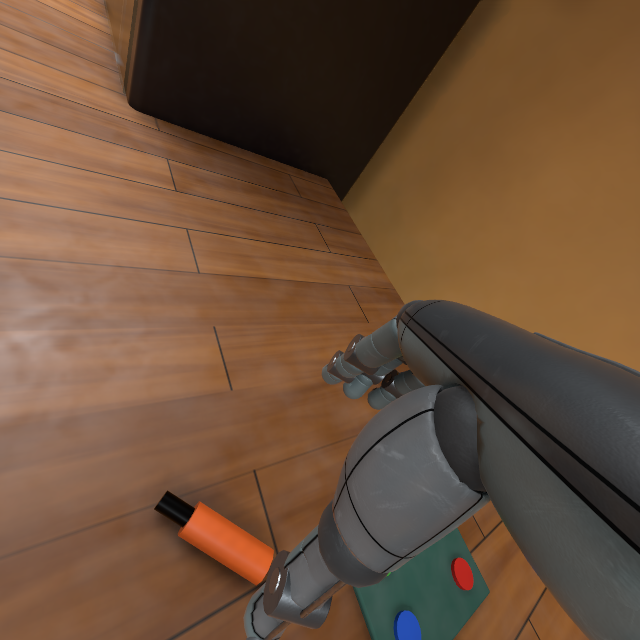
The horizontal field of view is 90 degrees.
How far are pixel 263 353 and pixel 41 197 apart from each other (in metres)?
0.33

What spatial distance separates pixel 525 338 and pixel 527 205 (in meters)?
0.79

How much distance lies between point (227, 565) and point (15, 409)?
21.4 cm

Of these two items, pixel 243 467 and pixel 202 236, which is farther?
pixel 202 236

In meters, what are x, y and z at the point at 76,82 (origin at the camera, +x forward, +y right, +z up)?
(0.562, -0.426, 0.415)

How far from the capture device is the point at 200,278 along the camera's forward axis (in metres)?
0.45

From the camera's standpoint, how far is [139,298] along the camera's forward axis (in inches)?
14.91

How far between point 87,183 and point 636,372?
0.57 meters

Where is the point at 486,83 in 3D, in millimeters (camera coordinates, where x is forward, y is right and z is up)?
(778, 403, 573)

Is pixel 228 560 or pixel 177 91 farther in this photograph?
pixel 177 91

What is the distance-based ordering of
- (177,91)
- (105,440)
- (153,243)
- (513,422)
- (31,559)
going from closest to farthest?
(513,422), (31,559), (105,440), (153,243), (177,91)

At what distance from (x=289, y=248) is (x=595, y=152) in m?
0.62

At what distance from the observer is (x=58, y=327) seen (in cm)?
31.4

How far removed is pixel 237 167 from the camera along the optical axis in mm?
683

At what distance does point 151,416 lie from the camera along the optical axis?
1.020ft

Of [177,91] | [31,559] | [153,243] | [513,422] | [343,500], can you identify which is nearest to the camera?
[513,422]

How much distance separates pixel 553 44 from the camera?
67.3 cm

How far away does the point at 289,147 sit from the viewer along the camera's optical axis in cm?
78.8

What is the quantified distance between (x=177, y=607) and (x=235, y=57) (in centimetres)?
79.1

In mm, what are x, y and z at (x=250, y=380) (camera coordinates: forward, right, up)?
(393, -85, -74)

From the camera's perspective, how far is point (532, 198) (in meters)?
0.71

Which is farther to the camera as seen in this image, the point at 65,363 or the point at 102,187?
the point at 102,187

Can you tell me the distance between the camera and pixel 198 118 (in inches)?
25.92
